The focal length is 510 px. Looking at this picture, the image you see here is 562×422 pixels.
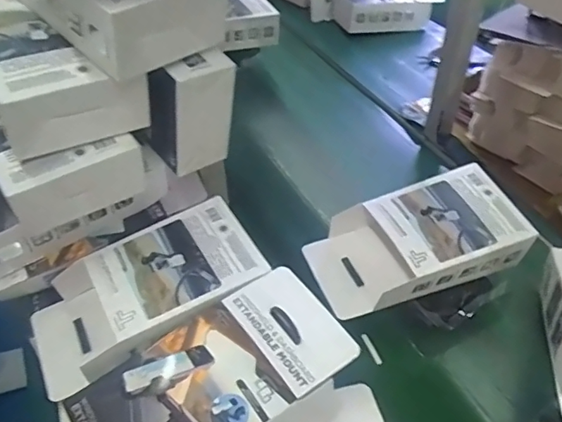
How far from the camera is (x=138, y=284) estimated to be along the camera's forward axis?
539 mm

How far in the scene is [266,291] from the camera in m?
0.532

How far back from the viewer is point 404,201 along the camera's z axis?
0.659 metres

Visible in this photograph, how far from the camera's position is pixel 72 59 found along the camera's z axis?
0.479 metres

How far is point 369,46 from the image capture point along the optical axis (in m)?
1.330

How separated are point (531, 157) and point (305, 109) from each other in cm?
50.0

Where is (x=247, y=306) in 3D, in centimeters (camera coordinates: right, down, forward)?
(-3.5, 9.9, 52.3)

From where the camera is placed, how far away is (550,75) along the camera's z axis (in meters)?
0.785

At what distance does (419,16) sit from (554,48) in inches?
25.45

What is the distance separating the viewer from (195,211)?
61.3 centimetres

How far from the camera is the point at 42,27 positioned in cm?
49.4

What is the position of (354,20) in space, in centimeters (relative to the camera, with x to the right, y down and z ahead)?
(18.5, -47.5, 127.8)

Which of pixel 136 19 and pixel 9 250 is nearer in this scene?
pixel 136 19

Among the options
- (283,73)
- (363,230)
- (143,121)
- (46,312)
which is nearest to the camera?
(143,121)

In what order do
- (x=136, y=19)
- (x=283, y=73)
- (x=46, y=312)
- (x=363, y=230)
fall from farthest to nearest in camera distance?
(x=283, y=73) → (x=363, y=230) → (x=46, y=312) → (x=136, y=19)

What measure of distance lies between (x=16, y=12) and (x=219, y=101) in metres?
0.222

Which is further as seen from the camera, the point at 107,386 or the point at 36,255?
the point at 36,255

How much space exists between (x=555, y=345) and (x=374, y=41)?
3.195ft

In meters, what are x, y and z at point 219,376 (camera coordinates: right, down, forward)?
(-0.057, 0.154, 0.469)

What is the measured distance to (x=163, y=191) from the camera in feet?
2.138

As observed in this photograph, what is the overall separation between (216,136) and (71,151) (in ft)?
0.520

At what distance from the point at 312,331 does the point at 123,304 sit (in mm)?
198

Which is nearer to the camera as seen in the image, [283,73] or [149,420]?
[149,420]
